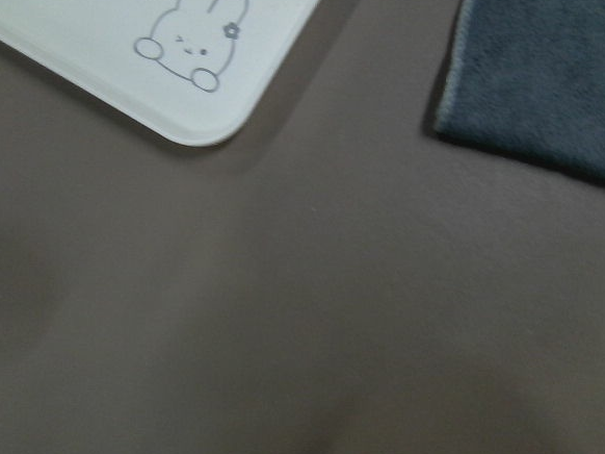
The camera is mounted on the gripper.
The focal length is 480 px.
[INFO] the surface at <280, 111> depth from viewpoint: 0.282 metres.
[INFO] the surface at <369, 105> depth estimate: 0.278 metres.
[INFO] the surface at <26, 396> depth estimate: 0.281 metres.
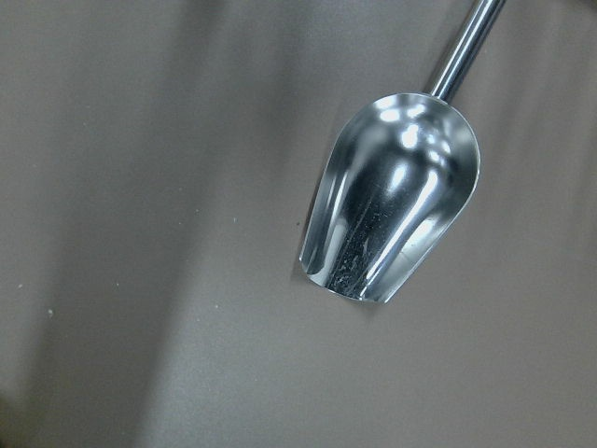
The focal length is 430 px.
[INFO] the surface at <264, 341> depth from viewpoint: 0.315 metres.
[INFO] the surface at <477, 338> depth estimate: 0.331 metres.
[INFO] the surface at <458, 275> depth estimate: 0.327 metres.
